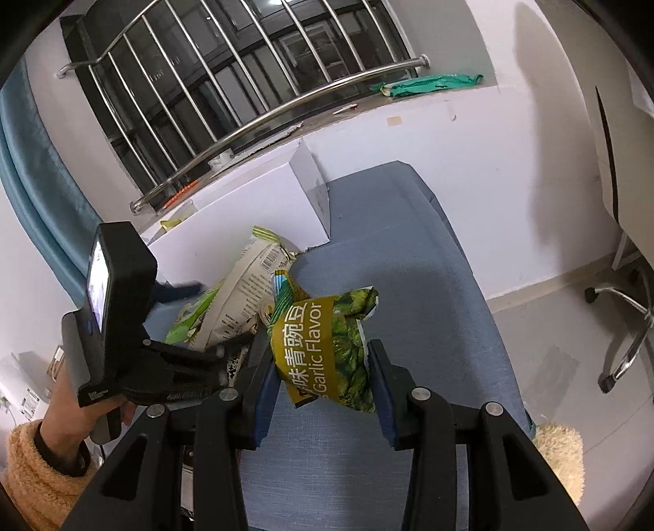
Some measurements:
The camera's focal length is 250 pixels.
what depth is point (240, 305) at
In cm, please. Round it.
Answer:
23 centimeters
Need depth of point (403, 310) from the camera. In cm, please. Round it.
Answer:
21 centimeters
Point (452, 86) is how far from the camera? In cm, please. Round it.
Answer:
38 centimeters
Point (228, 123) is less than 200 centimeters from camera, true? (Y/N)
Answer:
Y
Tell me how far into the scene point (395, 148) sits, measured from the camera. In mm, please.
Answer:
455 millimeters
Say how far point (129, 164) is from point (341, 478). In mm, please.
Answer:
1248 millimeters
